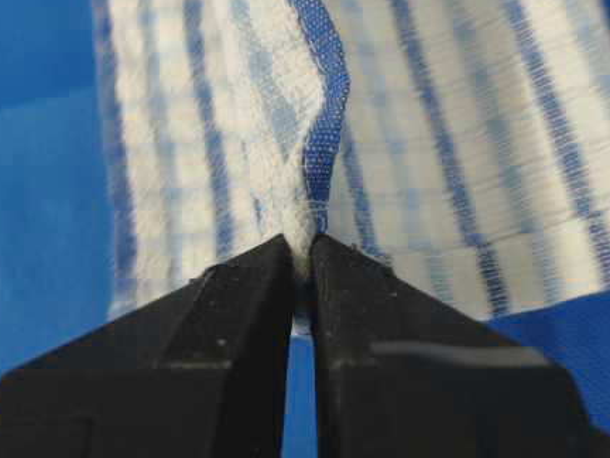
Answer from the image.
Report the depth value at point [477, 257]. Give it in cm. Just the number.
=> 21.6
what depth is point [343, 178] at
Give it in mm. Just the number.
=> 225
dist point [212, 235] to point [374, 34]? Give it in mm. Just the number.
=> 66
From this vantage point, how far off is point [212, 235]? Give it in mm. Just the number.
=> 231
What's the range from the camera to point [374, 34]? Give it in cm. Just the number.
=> 23.6
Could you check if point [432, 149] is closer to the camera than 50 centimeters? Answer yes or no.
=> yes
